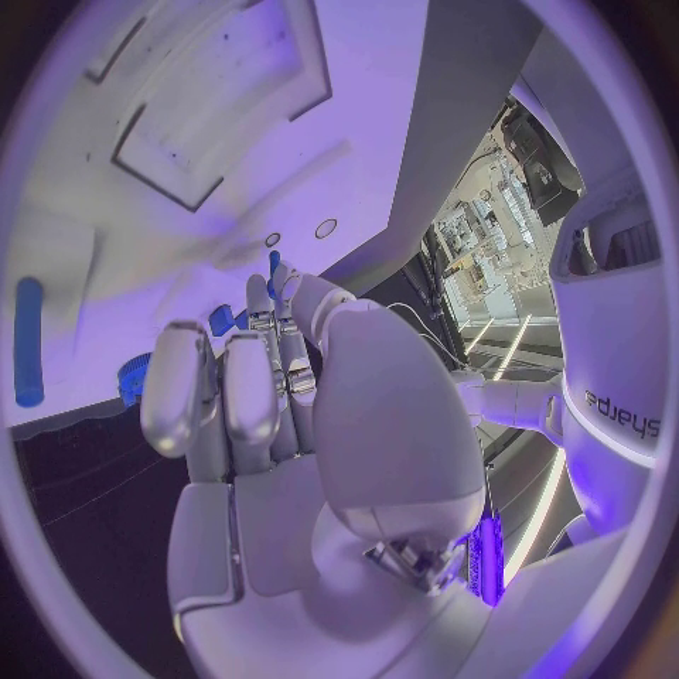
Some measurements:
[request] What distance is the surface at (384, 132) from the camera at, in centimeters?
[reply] The surface at (384, 132) sits about 9.8 cm away.
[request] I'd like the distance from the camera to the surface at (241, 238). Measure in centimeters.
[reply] 11.4 cm.
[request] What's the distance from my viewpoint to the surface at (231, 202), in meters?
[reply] 0.086 m from the camera.
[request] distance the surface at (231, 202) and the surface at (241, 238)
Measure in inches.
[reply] Straight line: 1.2 in.
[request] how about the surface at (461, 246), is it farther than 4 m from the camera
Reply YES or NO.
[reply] NO.
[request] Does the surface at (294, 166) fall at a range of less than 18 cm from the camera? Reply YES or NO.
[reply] YES.
